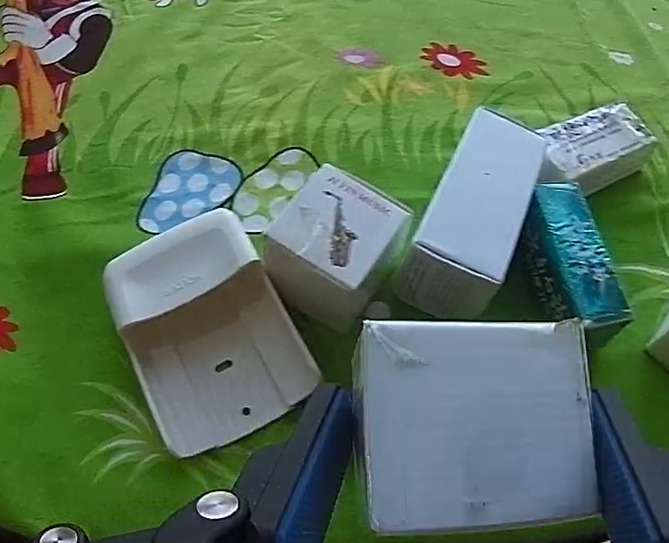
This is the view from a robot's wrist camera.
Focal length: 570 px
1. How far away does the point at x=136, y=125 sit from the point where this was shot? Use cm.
I'd say 28.3 centimeters.
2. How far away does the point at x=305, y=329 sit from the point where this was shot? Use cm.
I'd say 23.0 centimeters.
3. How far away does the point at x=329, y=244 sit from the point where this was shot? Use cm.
I'd say 20.1 centimeters.
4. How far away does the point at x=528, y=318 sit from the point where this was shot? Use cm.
I'd say 23.5 centimeters.
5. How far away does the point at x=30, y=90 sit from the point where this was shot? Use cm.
I'd say 28.9 centimeters.
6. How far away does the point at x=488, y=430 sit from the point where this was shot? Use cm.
I'd say 9.7 centimeters.
